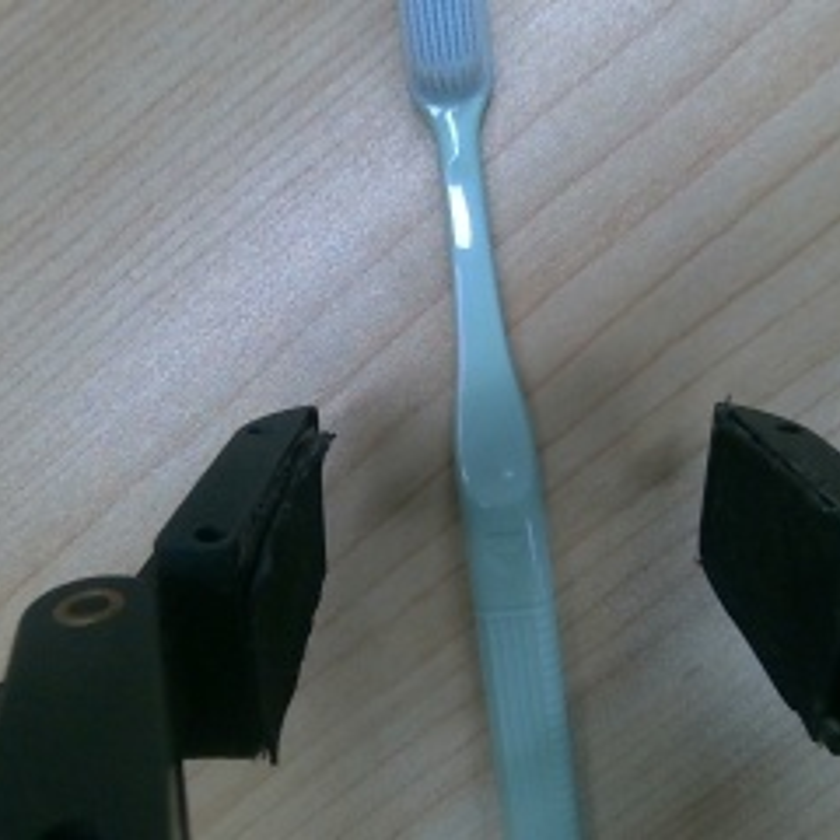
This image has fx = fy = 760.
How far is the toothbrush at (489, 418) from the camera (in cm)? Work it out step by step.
Physical size ≈ 1.1 cm
Opposite edges: (458, 423), (527, 414)
Size in pixels = √((527 − 458)² + (423 − 414)²) = 70 px
Distance from the camera = focal length × physical size / size in pixels = 760 × 1.1 / 70 = 11.9 cm
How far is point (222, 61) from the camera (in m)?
0.114
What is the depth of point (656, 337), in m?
0.118
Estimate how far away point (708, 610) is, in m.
0.124
